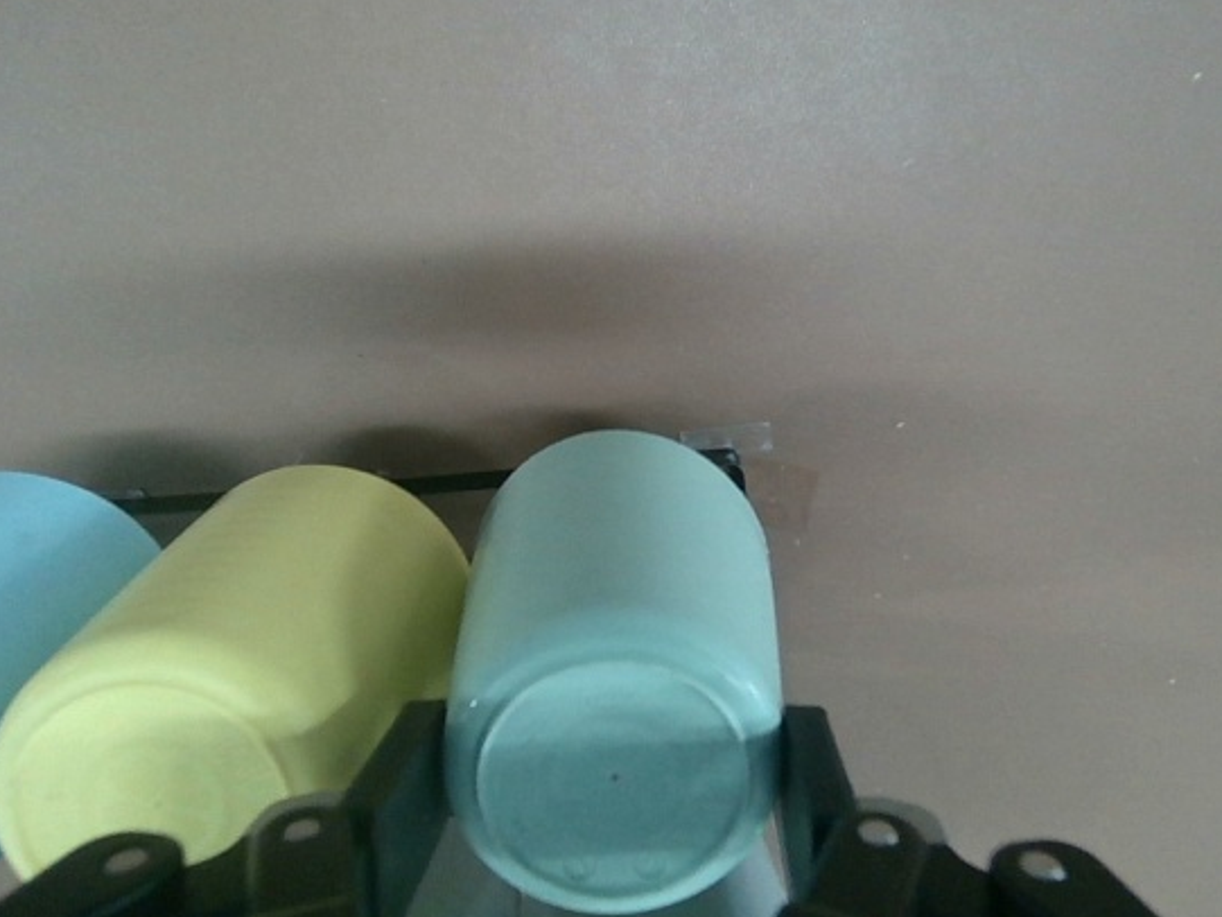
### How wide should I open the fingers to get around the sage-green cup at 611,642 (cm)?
5.5 centimetres

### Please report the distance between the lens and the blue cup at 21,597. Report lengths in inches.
6.6 inches

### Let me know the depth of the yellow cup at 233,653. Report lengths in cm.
14.2 centimetres

